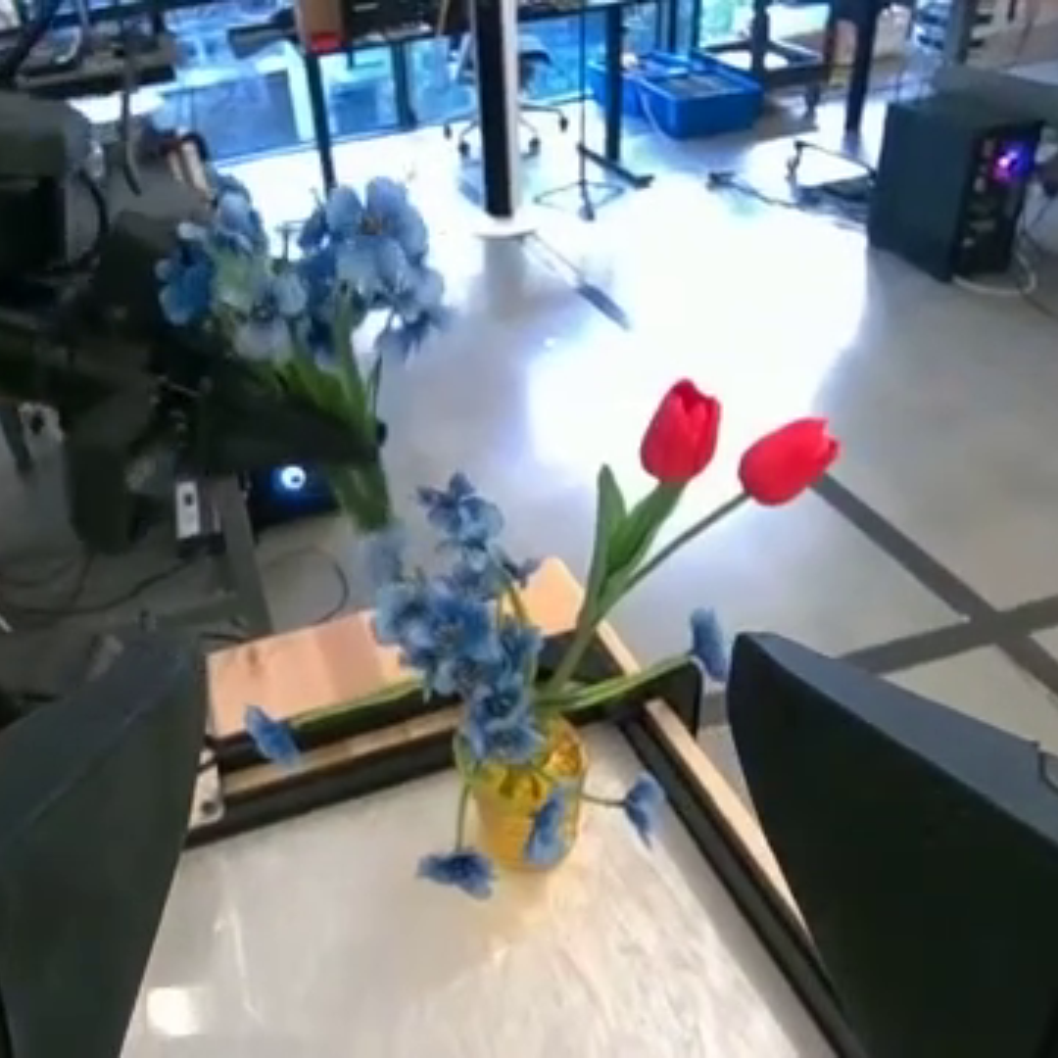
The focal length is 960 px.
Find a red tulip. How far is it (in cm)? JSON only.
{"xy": [789, 459], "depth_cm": 44.4}
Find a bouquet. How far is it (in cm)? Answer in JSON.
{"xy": [283, 298], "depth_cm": 37.5}
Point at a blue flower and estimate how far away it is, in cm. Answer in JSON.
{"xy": [271, 736], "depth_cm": 52.3}
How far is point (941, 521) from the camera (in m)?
2.187
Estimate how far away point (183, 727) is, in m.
0.096
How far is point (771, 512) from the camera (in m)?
2.294
